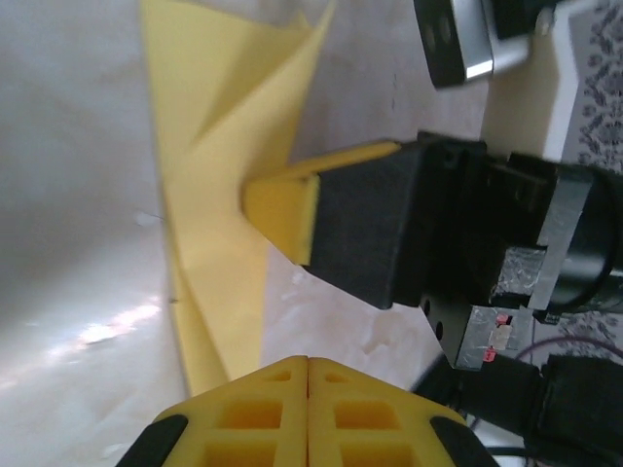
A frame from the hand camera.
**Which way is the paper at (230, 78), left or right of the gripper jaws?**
left

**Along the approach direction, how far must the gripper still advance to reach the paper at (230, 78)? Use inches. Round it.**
3

